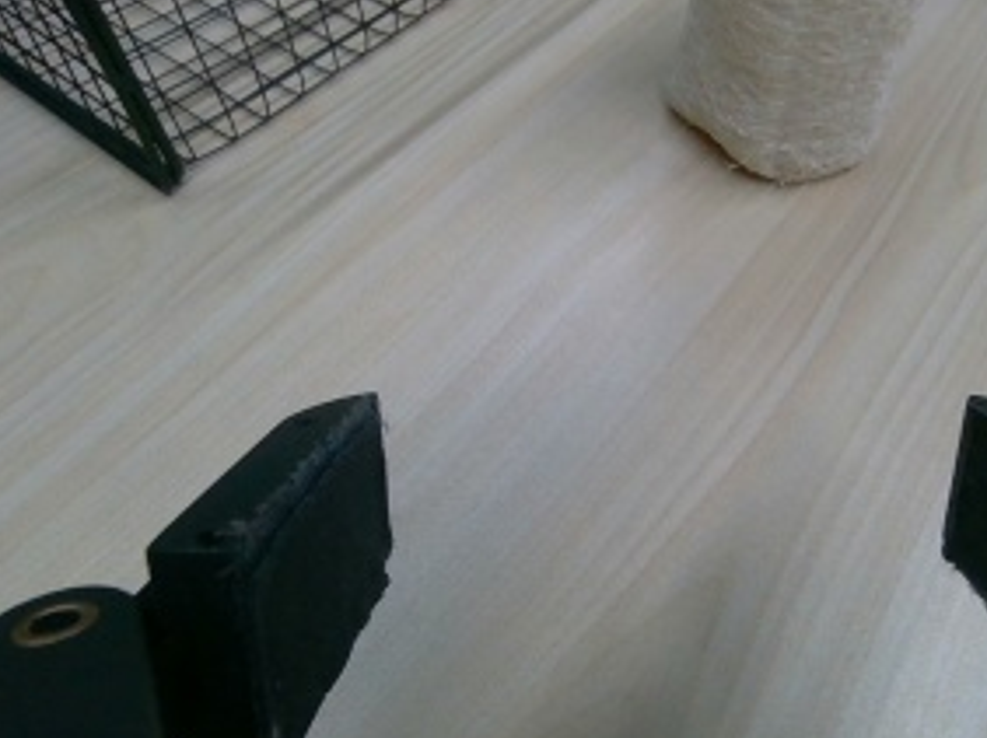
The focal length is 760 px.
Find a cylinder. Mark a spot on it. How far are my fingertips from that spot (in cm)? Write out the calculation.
Where the fingertips would meet: at (667, 442), depth ≈ 11.4 cm
Cylinder: at (789, 61), depth ≈ 18.5 cm
Forward = object depth - fingertip depth = 18.5 - 11.4 = 7.1 cm
Right of the fingertips ≈ 3.6 cm
Down from the fingertips ≈ -8.9 cm
Distance = sqrt(forward^2 + right^2 + down^2) = sqrt(7.1^2 + 3.6^2 + (-8.9)^2) = 11.9 cm
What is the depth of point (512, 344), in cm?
18.8
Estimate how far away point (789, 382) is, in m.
0.185
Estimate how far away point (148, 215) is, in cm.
20.5
